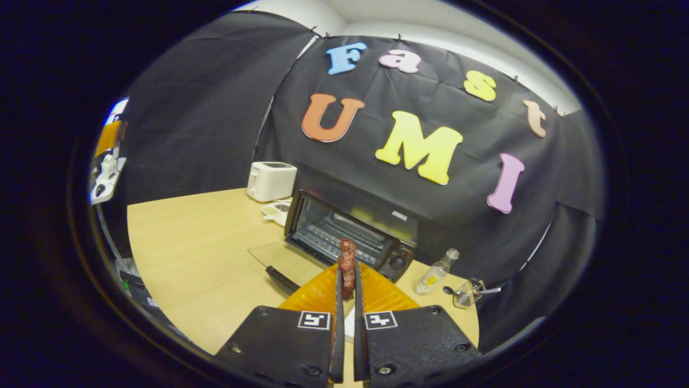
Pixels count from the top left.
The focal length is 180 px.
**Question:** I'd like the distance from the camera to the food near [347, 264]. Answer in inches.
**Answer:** 5.0 in.

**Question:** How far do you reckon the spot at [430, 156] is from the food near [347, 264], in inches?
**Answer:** 28.3 in.

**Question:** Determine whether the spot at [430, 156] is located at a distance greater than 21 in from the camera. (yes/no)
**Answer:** Yes.

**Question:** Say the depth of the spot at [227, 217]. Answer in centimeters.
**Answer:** 50.5 cm.

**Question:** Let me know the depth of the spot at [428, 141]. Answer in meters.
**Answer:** 0.677 m.

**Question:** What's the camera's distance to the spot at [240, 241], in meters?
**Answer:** 0.424 m.

